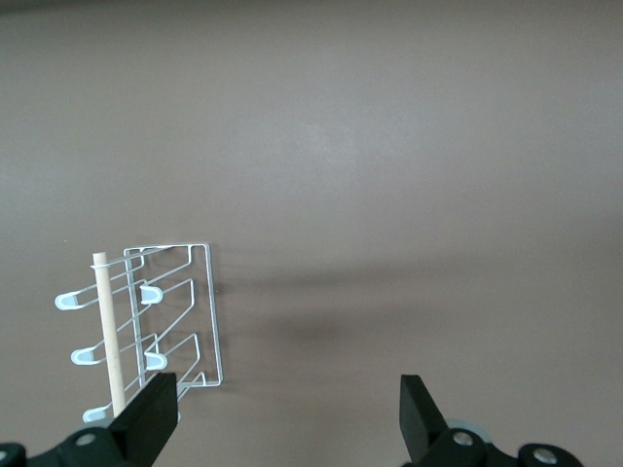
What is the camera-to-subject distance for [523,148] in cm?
53.0

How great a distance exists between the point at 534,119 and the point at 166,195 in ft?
1.781

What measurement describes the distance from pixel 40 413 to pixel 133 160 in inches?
17.89

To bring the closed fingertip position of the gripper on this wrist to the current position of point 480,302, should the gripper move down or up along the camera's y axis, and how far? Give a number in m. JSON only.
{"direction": "down", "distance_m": 0.034}

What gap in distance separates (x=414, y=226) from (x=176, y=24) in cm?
45.0

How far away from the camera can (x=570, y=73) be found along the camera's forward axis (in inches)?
20.24

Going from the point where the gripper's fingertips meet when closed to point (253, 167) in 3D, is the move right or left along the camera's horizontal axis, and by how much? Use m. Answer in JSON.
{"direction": "left", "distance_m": 0.079}

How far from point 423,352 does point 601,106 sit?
0.428 m

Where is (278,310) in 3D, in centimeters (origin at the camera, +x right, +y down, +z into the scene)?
(-5.5, 11.2, 57.9)

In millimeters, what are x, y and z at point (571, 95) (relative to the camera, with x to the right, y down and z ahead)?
(356, -197, 517)

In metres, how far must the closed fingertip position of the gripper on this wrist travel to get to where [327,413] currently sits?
0.483

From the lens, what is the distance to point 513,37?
51.3 cm

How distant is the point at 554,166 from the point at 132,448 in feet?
1.954

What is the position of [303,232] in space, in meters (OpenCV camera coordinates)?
(-0.017, -0.008, 0.563)

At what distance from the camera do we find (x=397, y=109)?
53.4cm

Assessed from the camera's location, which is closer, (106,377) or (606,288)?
(606,288)

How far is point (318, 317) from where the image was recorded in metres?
0.577

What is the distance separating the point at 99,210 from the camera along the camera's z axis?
0.578 m

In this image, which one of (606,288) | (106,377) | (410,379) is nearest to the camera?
(410,379)

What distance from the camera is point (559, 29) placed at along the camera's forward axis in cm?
50.8

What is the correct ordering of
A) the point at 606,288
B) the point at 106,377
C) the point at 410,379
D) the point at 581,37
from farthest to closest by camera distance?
the point at 106,377 → the point at 606,288 → the point at 581,37 → the point at 410,379

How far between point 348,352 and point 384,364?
6.0 centimetres

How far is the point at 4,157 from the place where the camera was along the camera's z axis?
0.577 meters

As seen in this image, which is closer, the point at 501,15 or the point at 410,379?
the point at 410,379

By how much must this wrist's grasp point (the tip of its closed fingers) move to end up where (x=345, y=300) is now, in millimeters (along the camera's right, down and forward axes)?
(56, 32, 407)

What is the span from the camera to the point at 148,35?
0.543m

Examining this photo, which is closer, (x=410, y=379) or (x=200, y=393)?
(x=410, y=379)
